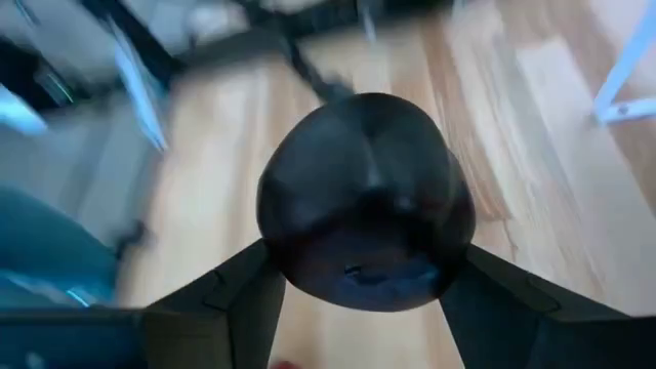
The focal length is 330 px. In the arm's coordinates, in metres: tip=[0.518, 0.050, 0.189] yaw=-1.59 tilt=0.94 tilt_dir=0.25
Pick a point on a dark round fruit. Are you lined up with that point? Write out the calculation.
Dark round fruit: pixel (364, 200)
Going straight down, the gripper lands at: (360, 243)
Offset right in the image ~ 0.012 m
Offset up in the image ~ -0.008 m (as if seen from straight overhead; perspective puts the point's pixel above the landing spot)
Image right, in the arm's axes = (cos(yaw), sin(yaw)) = (cos(-1.59), sin(-1.59)) = (-0.019, -1.000)
Image up, in the arm's axes = (-sin(yaw), cos(yaw)) = (1.000, -0.019)
Move = offset right * image right + offset up * image up = 0.012 * (-0.019, -1.000) + (-0.008) * (1.000, -0.019) = (-0.008, -0.012) m
Goal = tip + move = (0.518, 0.050) + (-0.008, -0.012) = (0.510, 0.038) m
Length of the move = sqrt((-0.008)**2 + (-0.012)**2) = 0.014 m
Lined up (within 0.02 m)? 0.014 < 0.02, so yes
